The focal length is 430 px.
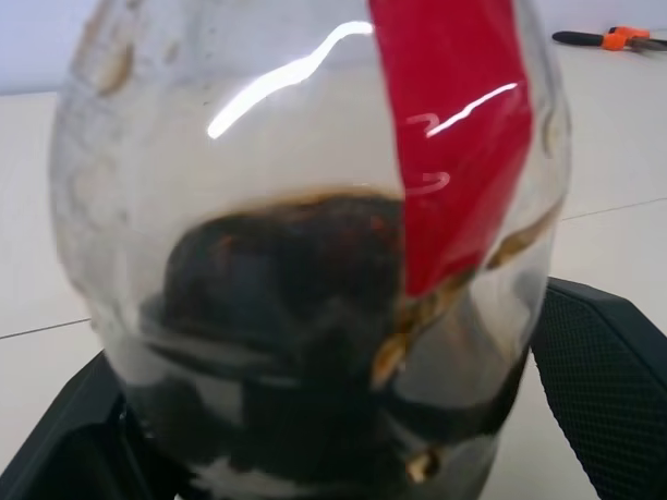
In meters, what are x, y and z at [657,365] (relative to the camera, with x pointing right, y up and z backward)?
(0.048, -0.017, -0.061)

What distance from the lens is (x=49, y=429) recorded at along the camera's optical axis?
6.1cm

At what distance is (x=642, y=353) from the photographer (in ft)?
0.208

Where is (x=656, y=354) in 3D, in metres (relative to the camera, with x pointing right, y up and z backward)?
(0.049, -0.016, -0.063)

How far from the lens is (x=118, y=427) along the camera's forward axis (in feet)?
0.209

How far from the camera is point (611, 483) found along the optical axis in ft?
0.216

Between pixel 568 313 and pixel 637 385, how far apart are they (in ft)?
0.055

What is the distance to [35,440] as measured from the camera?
0.199 ft

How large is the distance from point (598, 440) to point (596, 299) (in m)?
0.024

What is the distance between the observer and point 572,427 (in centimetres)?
7.4

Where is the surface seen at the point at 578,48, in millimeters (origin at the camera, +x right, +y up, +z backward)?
(325, 268, -552)

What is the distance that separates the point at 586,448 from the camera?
7.1cm

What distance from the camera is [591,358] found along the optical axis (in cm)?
7.0

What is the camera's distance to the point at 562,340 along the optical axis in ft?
0.252
